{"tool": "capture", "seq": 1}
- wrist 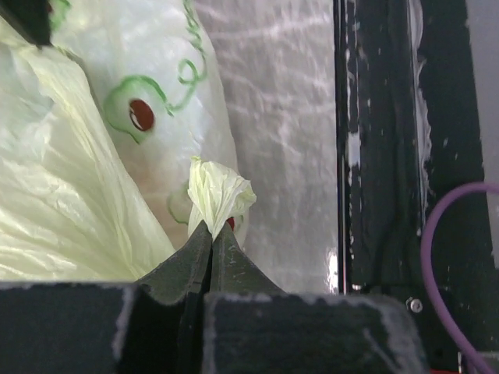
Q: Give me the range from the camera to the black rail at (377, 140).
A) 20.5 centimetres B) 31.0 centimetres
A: B) 31.0 centimetres
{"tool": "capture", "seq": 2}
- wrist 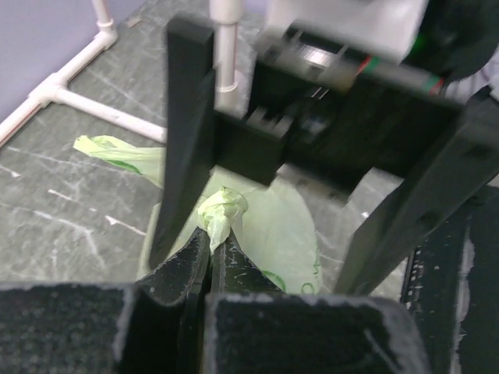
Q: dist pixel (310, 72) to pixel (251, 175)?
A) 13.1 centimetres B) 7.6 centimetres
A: B) 7.6 centimetres
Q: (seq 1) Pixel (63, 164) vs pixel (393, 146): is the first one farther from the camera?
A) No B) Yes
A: A) No
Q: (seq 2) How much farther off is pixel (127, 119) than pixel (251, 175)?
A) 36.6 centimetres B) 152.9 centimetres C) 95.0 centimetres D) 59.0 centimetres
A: A) 36.6 centimetres
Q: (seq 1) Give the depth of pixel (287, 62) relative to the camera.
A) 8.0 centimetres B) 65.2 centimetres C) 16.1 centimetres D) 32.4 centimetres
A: D) 32.4 centimetres
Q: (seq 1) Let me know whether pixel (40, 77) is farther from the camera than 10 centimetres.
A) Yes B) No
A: A) Yes
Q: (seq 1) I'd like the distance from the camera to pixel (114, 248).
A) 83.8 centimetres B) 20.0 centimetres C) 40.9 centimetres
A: B) 20.0 centimetres
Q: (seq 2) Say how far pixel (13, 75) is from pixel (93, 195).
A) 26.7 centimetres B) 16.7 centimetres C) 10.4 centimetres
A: A) 26.7 centimetres
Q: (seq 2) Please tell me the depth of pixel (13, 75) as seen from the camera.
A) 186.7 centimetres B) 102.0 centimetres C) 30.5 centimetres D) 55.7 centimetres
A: D) 55.7 centimetres
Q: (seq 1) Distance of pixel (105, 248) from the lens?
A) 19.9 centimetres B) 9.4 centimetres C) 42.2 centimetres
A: A) 19.9 centimetres
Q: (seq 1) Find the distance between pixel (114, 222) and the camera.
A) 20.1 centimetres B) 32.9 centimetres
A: A) 20.1 centimetres
